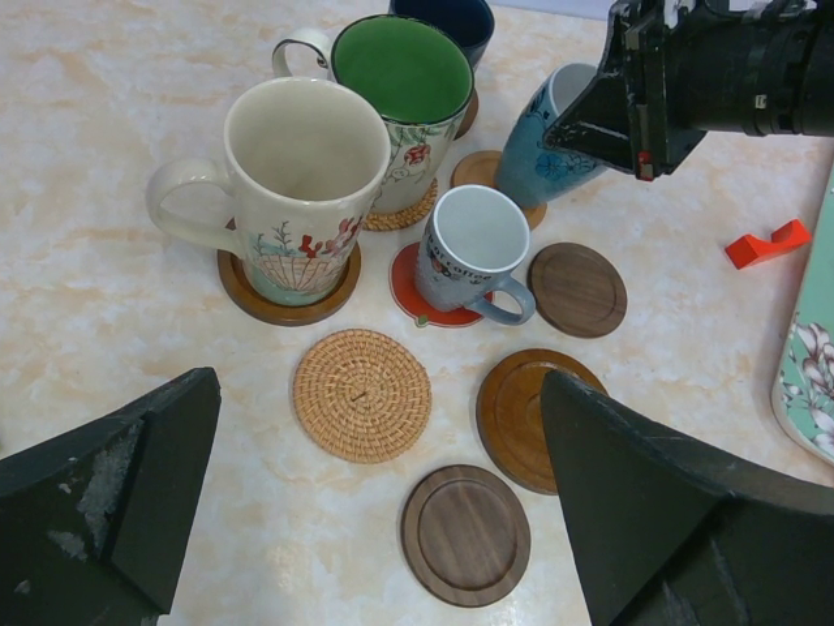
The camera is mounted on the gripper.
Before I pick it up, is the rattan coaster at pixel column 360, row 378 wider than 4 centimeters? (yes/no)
Yes.
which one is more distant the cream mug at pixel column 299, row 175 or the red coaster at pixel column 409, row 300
The red coaster.
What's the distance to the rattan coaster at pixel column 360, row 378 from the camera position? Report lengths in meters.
0.41 meters.
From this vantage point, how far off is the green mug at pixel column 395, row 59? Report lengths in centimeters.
42 centimeters.
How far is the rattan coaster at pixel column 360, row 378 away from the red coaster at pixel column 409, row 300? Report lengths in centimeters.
8 centimeters.
